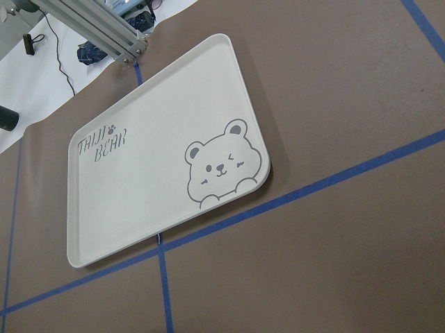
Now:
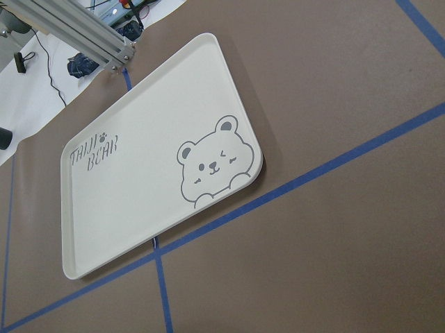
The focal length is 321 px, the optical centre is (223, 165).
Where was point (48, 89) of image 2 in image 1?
[56, 73]
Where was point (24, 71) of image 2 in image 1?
[33, 53]
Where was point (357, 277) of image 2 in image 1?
[355, 289]
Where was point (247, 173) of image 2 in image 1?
[253, 178]
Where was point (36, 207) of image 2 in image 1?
[42, 194]
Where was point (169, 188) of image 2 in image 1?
[175, 186]
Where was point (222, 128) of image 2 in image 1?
[231, 131]
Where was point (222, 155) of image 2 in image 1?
[229, 158]
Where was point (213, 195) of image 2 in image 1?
[218, 198]
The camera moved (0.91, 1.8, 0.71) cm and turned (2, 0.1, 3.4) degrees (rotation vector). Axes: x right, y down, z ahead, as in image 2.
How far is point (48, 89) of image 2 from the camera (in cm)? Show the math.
In image 1: (56, 73)
Lens distortion: small
With the camera's turn undone = (56, 73) rotated by (-2, -0.1, -3.4) degrees = (52, 95)
Shift in y = 95 - 89 = 6 px, too small to triangulate
Depth ≈ 102.9 cm
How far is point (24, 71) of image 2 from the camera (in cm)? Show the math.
In image 1: (33, 53)
Lens distortion: small
With the camera's turn undone = (33, 53) rotated by (-2, -0.1, -3.4) degrees = (28, 77)
Shift in y = 77 - 71 = 6 px, too small to triangulate
Depth ≈ 119.3 cm
